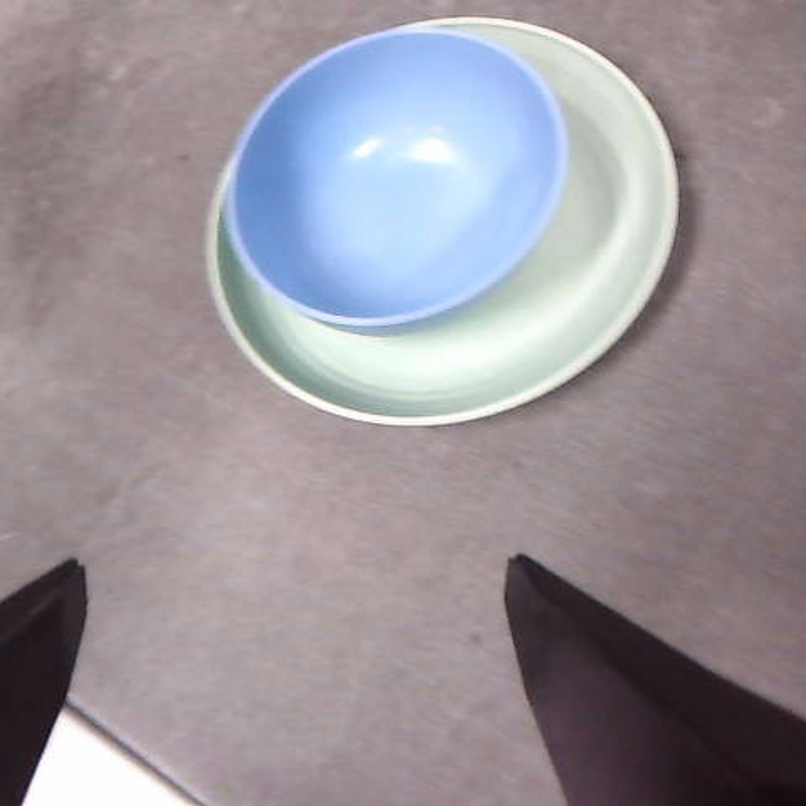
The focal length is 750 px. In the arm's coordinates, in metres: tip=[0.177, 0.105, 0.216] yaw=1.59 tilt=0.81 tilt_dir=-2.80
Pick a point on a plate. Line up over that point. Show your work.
Plate: at (586, 287)
Spot straight below the gripper: (451, 661)
Offset right in the image ≈ 0.069 m
Offset up in the image ≈ 0.151 m
Image right, in the arm's axes = (cos(yaw), sin(yaw)) = (cos(1.59), sin(1.59)) = (-0.019, 1.000)
Image up, in the arm's axes = (-sin(yaw), cos(yaw)) = (-1.000, -0.019)
Move = offset right * image right + offset up * image up = 0.069 * (-0.019, 1.000) + 0.151 * (-1.000, -0.019) = (-0.152, 0.066) m
Target = tip + move = (0.177, 0.105) + (-0.152, 0.066) = (0.025, 0.171) m
Length of the move = sqrt((-0.152)^2 + 0.066^2) = 0.166 m
Lined up already (within 0.02 m)? 0.166 >= 0.02, so no
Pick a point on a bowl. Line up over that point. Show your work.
Bowl: at (395, 178)
Spot straight below the gripper: (451, 661)
Offset right in the image ≈ -0.011 m
Offset up in the image ≈ 0.226 m
Image right, in the arm's axes = (cos(yaw), sin(yaw)) = (cos(1.59), sin(1.59)) = (-0.019, 1.000)
Image up, in the arm's axes = (-sin(yaw), cos(yaw)) = (-1.000, -0.019)
Move = offset right * image right + offset up * image up = -0.011 * (-0.019, 1.000) + 0.226 * (-1.000, -0.019) = (-0.226, -0.015) m
Target = tip + move = (0.177, 0.105) + (-0.226, -0.015) = (-0.049, 0.090) m
Length of the move = sqrt((-0.226)^2 + (-0.015)^2) = 0.226 m
Lined up already (within 0.02 m)? 0.226 >= 0.02, so no
